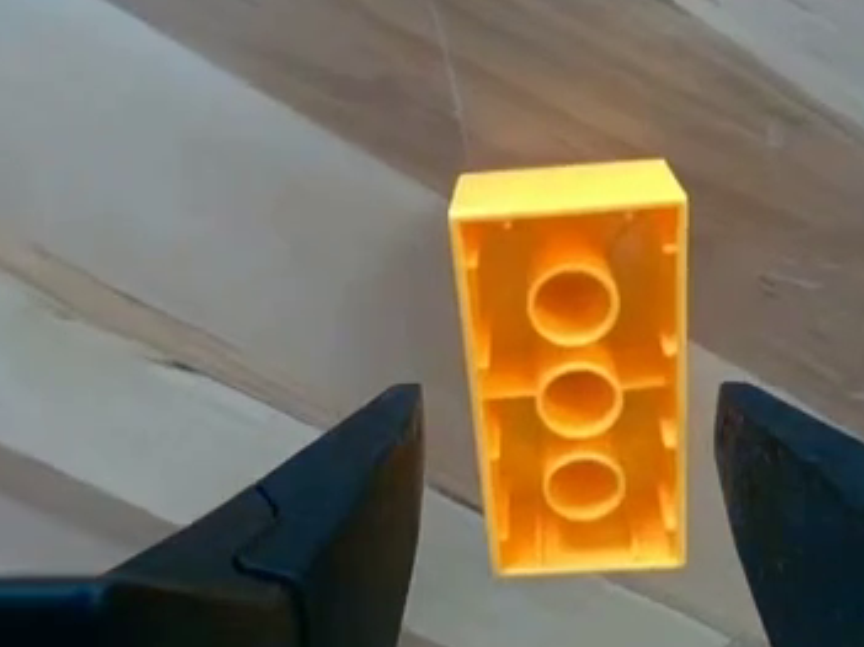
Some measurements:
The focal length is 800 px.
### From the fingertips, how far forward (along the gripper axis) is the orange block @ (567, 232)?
0.9 centimeters

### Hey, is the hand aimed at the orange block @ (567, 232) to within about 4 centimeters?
yep

